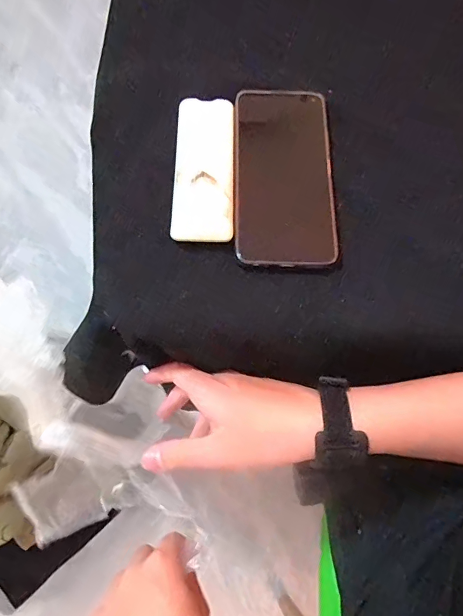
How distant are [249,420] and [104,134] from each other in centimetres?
26.8

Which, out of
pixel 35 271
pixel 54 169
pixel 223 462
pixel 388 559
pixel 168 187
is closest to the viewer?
pixel 223 462

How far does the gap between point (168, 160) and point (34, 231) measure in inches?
37.04

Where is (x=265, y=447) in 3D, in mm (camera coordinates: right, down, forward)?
(24, 97, 299)

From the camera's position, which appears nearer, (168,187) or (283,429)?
(283,429)

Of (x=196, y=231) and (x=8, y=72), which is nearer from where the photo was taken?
(x=196, y=231)

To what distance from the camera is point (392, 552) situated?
1.278 ft

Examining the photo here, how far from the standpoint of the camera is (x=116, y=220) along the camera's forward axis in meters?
0.334

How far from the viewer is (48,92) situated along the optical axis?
4.273ft

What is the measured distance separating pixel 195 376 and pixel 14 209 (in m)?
1.069

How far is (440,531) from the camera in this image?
14.67 inches

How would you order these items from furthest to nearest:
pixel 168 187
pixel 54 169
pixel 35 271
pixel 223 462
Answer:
pixel 54 169 → pixel 35 271 → pixel 168 187 → pixel 223 462

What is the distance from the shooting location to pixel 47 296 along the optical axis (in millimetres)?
1062

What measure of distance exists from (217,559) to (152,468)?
71.7cm

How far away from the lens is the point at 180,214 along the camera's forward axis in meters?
0.323

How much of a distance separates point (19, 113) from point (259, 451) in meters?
1.361

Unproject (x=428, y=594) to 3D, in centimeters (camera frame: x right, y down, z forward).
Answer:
(16.1, 23.3, 35.0)

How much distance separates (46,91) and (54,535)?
1358 mm

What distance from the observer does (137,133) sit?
0.368 m

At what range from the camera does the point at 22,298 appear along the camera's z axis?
0.430 meters

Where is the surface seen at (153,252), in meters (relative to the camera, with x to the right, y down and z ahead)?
(-0.059, -0.042, 0.324)

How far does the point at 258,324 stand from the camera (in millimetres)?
340

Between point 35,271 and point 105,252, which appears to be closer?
point 105,252
